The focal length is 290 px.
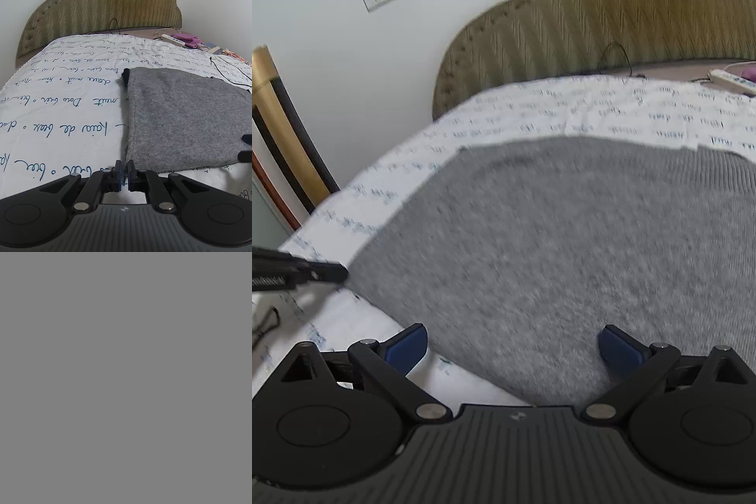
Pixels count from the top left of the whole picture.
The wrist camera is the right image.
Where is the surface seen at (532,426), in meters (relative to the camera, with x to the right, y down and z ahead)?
(0.006, 0.035, 0.051)

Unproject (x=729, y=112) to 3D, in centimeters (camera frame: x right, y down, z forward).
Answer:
(35.3, -22.6, 31.1)

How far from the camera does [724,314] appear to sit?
128 millimetres

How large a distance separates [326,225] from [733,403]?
19.17 inches

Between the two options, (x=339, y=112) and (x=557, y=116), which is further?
(x=339, y=112)

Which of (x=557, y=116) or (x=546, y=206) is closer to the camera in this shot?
(x=546, y=206)

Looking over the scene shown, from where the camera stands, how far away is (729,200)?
0.570 feet

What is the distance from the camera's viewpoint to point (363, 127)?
856 millimetres

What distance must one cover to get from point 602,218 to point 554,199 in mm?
47

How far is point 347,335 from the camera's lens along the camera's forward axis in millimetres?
215

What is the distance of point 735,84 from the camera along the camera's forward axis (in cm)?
48.8

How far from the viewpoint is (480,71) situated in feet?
2.61

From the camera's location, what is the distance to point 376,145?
0.91 meters

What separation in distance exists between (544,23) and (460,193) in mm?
839

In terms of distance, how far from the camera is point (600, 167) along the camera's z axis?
24.4cm

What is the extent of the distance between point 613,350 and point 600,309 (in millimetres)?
44

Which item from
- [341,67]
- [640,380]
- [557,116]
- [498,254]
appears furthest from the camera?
[341,67]

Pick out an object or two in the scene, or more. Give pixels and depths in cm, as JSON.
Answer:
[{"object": "grey garment", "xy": [579, 252], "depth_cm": 18.5}]
